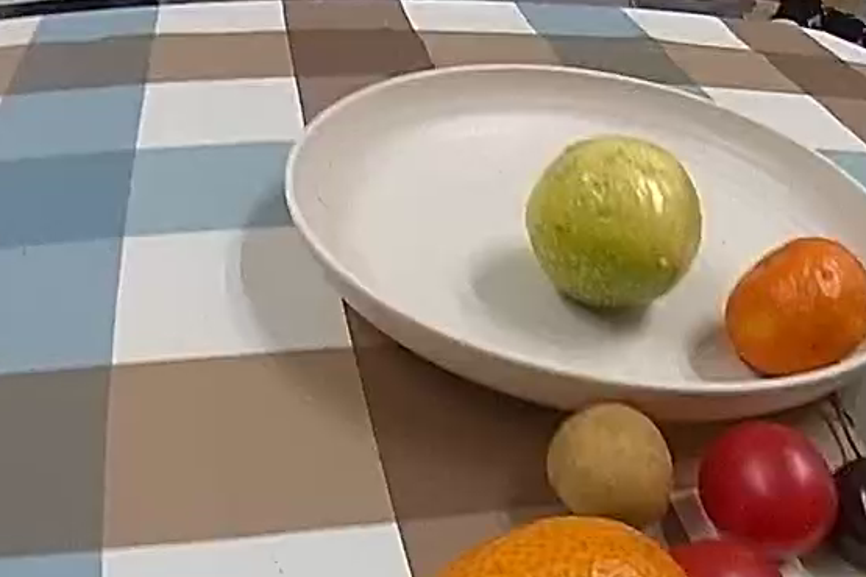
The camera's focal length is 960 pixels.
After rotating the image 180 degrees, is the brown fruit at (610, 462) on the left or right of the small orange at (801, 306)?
right
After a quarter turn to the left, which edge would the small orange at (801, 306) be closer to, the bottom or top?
top
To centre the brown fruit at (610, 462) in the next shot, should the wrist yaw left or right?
right
